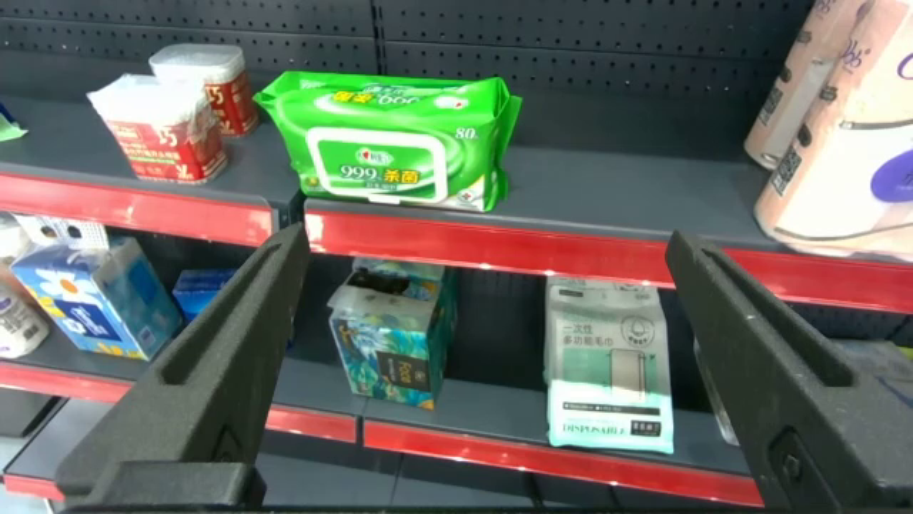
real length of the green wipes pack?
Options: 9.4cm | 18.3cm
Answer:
18.3cm
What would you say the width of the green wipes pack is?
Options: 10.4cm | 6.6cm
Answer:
10.4cm
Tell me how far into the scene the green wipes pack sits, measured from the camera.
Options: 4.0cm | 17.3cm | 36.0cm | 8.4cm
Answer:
36.0cm
